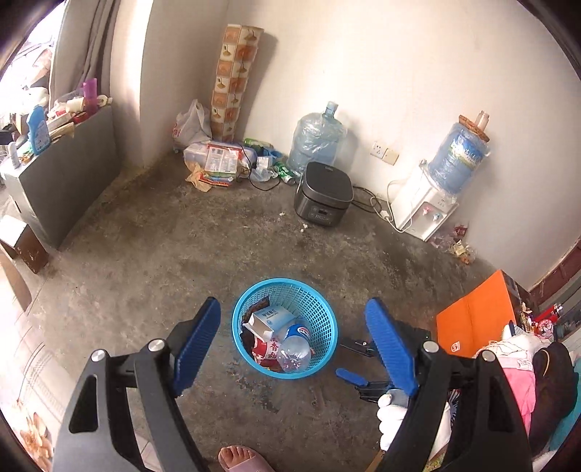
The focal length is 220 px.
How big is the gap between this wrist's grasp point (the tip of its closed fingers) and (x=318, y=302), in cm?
44.7

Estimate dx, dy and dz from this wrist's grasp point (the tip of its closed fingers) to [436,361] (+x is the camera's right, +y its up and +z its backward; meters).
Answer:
(0.051, -0.006, 0.073)

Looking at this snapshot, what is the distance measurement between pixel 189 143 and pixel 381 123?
1093 millimetres

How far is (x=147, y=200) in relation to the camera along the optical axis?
0.845 metres

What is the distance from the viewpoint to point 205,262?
756 millimetres

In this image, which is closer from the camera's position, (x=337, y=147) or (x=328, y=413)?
(x=328, y=413)

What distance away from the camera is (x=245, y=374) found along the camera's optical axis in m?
0.562

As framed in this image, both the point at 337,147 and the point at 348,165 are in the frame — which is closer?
the point at 337,147

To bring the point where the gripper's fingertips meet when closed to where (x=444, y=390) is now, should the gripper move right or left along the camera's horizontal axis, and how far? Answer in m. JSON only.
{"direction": "right", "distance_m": 0.046}

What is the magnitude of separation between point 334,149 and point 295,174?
26.0cm

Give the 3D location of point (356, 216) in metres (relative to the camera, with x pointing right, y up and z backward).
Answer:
(0.360, 0.151, -1.184)

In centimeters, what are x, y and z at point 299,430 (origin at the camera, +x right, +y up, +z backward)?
(2.7, -54.2, -48.1)

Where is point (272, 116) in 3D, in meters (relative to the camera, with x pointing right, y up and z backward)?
(-0.108, 0.786, -1.212)

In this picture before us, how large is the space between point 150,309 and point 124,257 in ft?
0.792

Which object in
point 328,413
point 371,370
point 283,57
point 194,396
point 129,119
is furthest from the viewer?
point 283,57

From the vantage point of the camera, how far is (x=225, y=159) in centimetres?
102.0

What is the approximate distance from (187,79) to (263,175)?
0.734m

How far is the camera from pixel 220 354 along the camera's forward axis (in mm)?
577

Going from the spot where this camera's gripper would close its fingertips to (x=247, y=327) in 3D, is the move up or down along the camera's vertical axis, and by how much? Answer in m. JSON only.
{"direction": "down", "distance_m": 0.158}

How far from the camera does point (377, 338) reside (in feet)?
0.287

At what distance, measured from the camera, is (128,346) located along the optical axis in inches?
19.17

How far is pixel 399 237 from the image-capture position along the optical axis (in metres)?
1.208

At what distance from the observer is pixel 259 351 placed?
0.458 metres

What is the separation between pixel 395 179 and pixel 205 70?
4.519 feet

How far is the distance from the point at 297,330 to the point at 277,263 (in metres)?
0.382

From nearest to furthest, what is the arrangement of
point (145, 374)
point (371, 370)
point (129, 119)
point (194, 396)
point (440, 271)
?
point (145, 374) < point (194, 396) < point (371, 370) < point (129, 119) < point (440, 271)

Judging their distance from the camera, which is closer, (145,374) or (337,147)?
(145,374)
